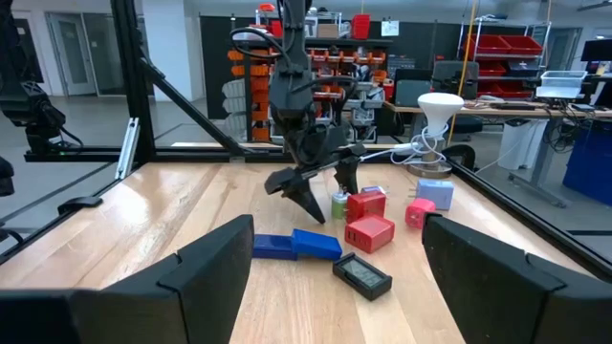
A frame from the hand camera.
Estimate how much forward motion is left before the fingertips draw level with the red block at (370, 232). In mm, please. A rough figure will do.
about 260 mm

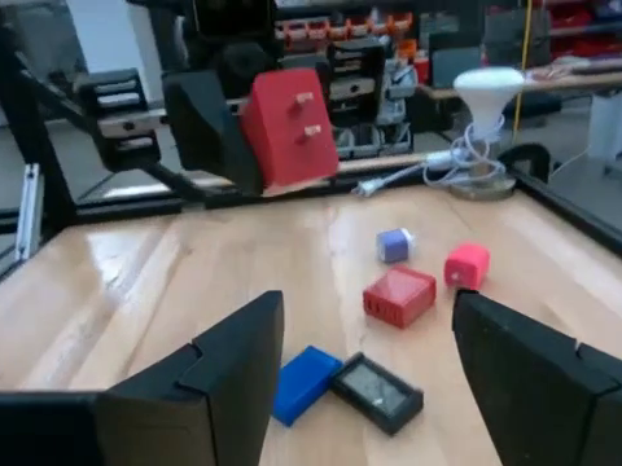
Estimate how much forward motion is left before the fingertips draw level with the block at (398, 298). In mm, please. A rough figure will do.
about 229 mm

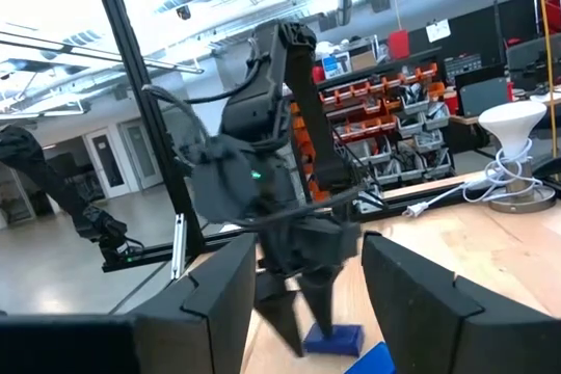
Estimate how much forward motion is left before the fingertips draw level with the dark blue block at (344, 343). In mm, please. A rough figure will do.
about 186 mm

